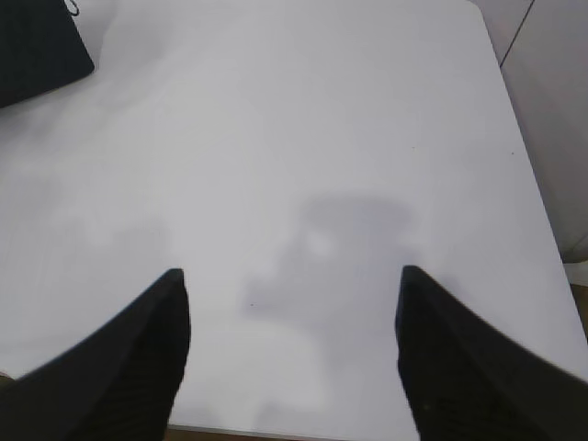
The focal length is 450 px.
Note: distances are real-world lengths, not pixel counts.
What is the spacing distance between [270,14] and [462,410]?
609 millimetres

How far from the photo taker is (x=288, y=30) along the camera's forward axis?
59.1 cm

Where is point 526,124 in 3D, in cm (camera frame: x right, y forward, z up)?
(32.2, 63.3, 11.1)

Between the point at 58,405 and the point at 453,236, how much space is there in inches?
15.69

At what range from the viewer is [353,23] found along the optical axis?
609mm

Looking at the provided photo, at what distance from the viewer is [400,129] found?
1.632 ft

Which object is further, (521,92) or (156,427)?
(521,92)

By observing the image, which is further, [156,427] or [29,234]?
[29,234]

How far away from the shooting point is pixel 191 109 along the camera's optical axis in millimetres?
497

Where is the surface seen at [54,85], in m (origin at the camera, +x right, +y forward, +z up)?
(-0.266, 0.502, 0.130)

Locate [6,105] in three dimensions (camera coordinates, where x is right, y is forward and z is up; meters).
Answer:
(-0.305, 0.480, 0.104)

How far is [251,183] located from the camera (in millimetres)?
442

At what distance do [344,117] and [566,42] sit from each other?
0.934 ft

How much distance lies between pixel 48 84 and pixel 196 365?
35.4cm

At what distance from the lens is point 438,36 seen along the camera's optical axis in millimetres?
602

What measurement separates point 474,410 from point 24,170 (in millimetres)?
465

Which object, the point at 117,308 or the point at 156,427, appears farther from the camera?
the point at 117,308

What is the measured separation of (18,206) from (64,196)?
3.9 centimetres

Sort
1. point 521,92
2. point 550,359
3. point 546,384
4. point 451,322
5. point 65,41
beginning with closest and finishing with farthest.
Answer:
1. point 546,384
2. point 451,322
3. point 550,359
4. point 65,41
5. point 521,92

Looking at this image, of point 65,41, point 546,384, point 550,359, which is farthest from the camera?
point 65,41

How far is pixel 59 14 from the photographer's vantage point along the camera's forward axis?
1.491 ft

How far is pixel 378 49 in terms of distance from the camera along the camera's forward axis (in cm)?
57.9

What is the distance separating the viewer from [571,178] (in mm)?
584
